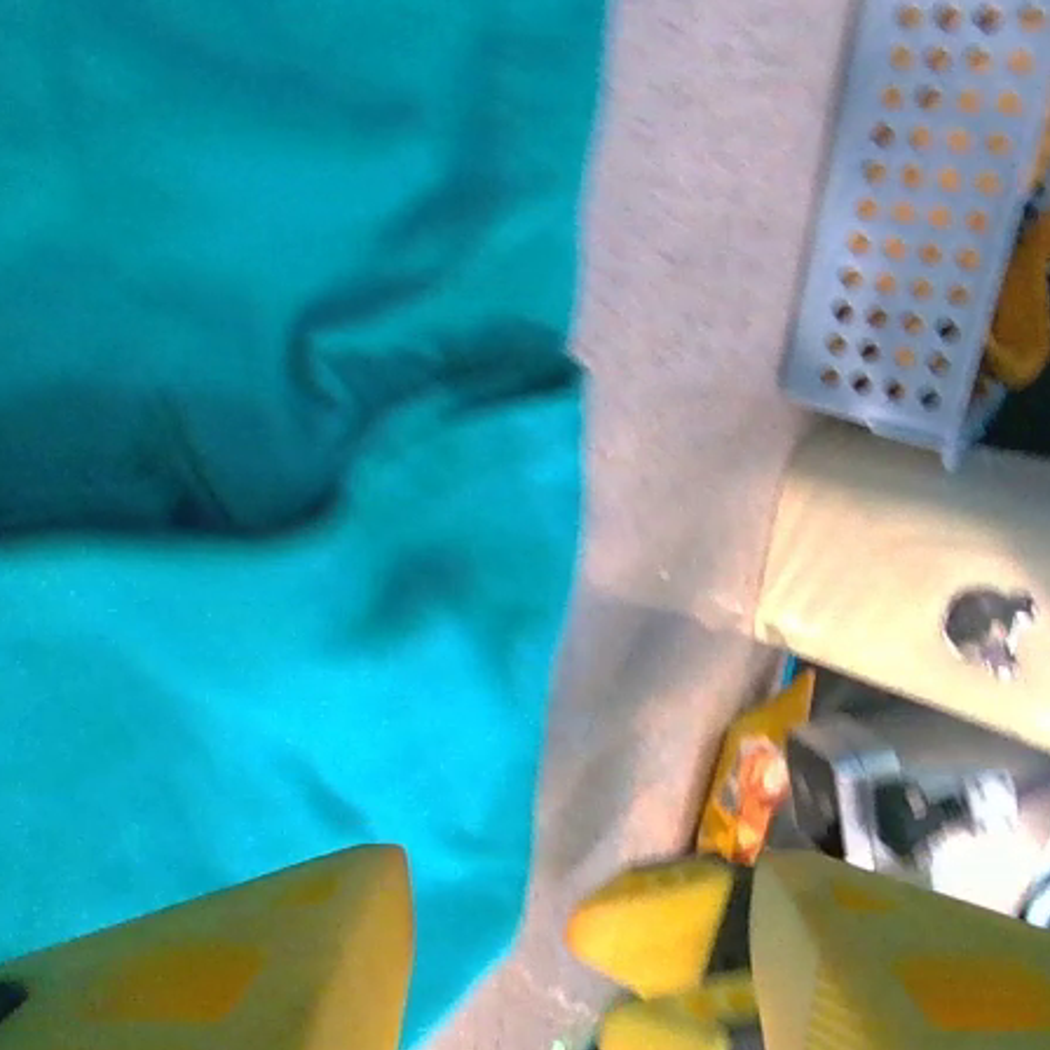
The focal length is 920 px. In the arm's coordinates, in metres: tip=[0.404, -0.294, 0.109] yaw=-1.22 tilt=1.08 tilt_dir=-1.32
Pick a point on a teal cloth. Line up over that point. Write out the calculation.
Teal cloth: pixel (200, 411)
Where the gripper would land: (56, 652)
Offset right in the image ≈ 0.033 m
Offset up in the image ≈ 0.024 m
Image right, in the arm's axes = (cos(yaw), sin(yaw)) = (cos(-1.22), sin(-1.22)) = (0.344, -0.939)
Image up, in the arm's axes = (-sin(yaw), cos(yaw)) = (0.939, 0.344)
Move = offset right × image right + offset up × image up = 0.033 × (0.344, -0.939) + 0.024 × (0.939, 0.344) = (0.034, -0.023) m
Goal = tip + move = (0.404, -0.294) + (0.034, -0.023) = (0.438, -0.317) m
Distance to move = √(0.034² + (-0.023)²) = 0.041 m
Lined up already (within 0.02 m)? 0.041 ≥ 0.02, so no
